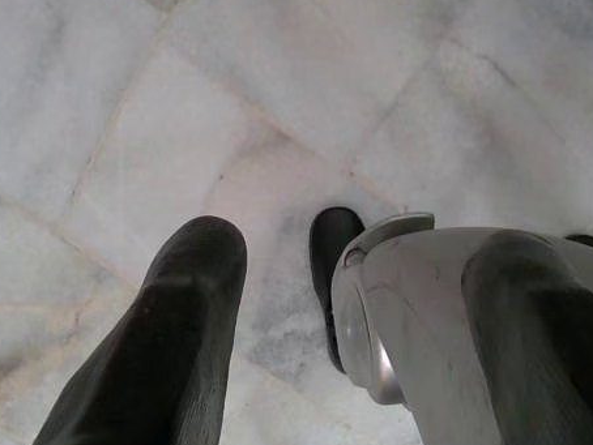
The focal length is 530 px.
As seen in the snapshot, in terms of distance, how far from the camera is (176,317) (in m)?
0.067

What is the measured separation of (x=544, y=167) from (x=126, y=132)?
1.622ft

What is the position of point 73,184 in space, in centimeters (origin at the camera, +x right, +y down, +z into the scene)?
(-26.2, -4.4, 63.1)

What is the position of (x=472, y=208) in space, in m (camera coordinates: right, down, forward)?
(0.207, -0.016, 0.618)

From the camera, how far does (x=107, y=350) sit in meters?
0.064

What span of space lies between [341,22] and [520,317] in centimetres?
59.1

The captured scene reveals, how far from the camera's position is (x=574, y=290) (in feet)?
0.244

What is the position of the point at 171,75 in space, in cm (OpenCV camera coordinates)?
(-14.5, -17.1, 62.3)

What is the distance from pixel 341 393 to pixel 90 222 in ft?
1.182

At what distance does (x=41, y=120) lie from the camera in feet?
2.065

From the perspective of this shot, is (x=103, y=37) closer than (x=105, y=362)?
No

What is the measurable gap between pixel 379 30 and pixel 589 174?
0.994ft

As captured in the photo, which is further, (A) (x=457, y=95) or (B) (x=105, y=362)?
(A) (x=457, y=95)

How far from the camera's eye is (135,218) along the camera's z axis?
0.630 m

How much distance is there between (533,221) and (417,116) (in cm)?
18.7

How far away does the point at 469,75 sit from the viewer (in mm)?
613

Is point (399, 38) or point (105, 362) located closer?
point (105, 362)

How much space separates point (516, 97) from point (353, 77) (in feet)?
0.636

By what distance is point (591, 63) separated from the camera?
0.611 metres

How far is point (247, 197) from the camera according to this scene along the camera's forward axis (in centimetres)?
62.4

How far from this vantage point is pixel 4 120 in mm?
631
